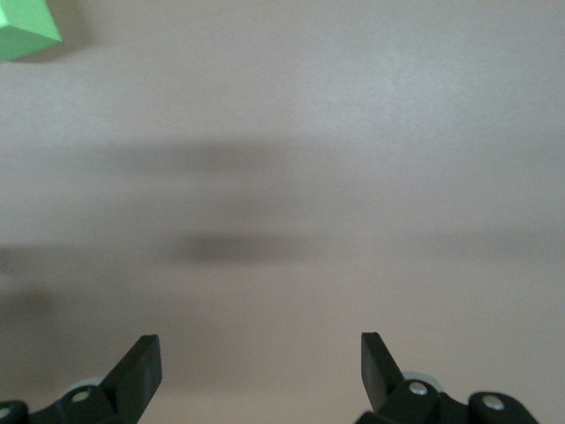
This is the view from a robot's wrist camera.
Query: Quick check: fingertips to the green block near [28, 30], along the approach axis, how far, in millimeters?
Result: about 145 mm
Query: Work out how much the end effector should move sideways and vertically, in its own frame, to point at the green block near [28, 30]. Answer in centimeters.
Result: left by 20.2 cm; up by 19.7 cm
